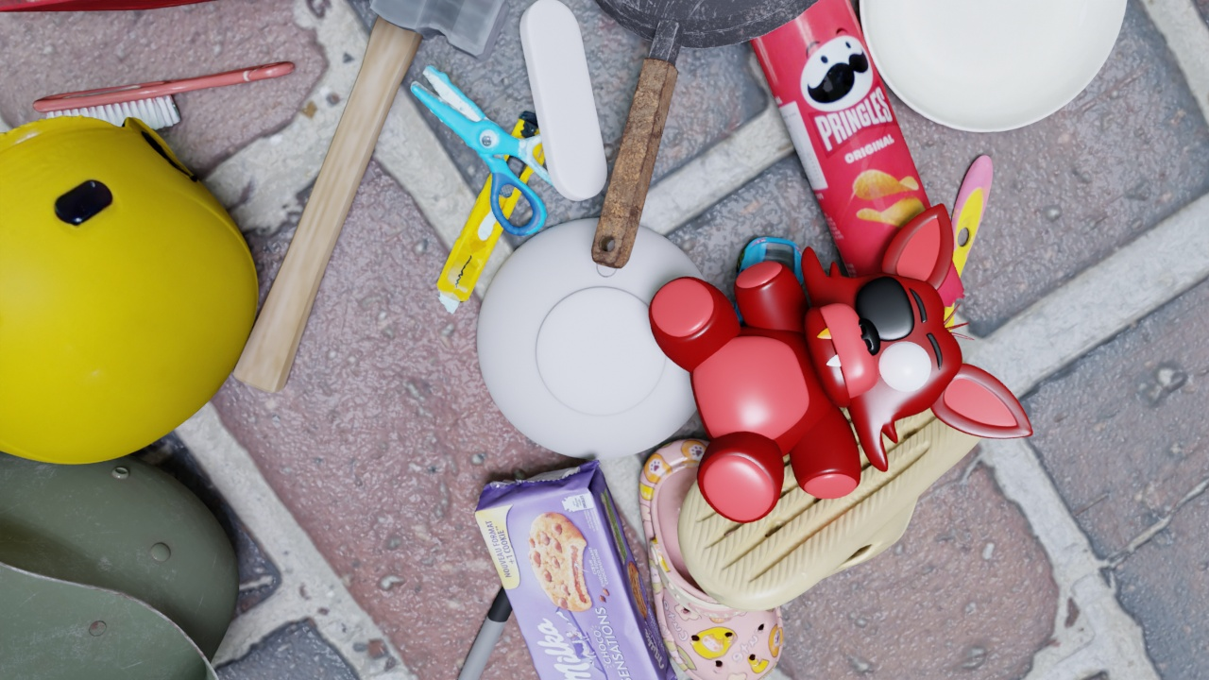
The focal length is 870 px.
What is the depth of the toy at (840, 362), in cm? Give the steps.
Edges: (700, 492), (1014, 395)
Physical size parallel to the image plane ≈ 20.5 cm
Apparent size = √((1014 - 700)² + (492 - 395)²) = 329 px
Distance = focal length · physical size / apparent size = 870 · 20.5 / 329 = 54.2 cm
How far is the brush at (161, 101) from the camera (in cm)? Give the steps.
Edges: (33, 108), (293, 70)
Physical size parallel to the image plane ≈ 17.9 cm
Apparent size = √((293 - 33)² + (108 - 70)²) = 263 px
Distance = focal length · physical size / apparent size = 870 · 17.9 / 263 = 59.2 cm
